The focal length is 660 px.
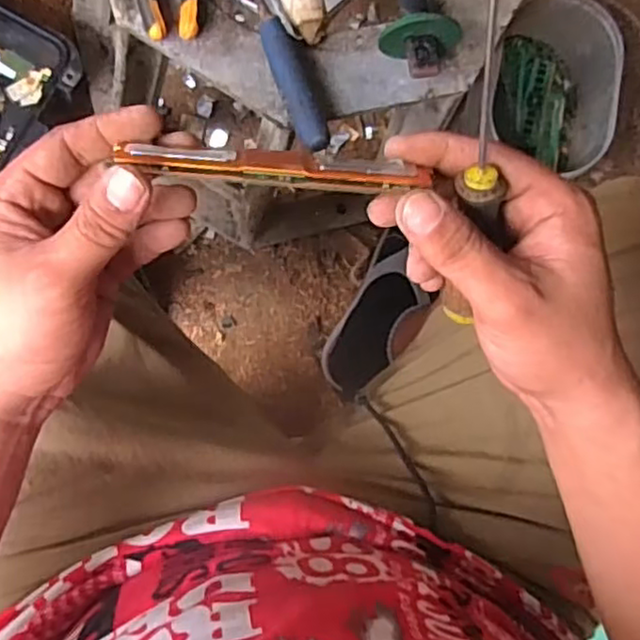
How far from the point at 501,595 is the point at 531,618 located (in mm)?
25

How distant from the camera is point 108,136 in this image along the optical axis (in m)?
0.263

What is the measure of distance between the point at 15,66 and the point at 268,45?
48.0 centimetres

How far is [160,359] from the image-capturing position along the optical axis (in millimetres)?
435

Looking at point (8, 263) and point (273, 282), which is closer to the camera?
point (8, 263)

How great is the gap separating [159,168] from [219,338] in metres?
0.630

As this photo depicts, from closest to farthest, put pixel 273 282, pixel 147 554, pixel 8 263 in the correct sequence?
pixel 8 263 → pixel 147 554 → pixel 273 282

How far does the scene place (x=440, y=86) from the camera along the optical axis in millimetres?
555

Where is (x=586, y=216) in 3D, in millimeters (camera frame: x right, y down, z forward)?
(105, -42, 265)

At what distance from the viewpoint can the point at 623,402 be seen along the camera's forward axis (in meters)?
0.275

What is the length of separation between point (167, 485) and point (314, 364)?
19.49 inches

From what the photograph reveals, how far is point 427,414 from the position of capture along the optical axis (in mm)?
473

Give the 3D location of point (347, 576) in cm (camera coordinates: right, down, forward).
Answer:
(1.3, 12.5, 34.3)

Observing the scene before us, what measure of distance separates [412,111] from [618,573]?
1.522 ft

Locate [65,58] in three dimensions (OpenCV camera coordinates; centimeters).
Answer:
(-30.6, -31.3, 74.5)

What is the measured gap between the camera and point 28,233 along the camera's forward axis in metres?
0.256

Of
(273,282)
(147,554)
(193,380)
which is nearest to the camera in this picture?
(147,554)

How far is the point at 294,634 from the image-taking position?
29.6 cm

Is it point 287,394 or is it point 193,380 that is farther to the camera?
point 287,394

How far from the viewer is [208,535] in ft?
1.198

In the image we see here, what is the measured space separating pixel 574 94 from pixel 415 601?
2.643 ft

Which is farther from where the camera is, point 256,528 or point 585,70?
point 585,70

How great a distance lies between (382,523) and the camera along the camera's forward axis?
38.5 cm
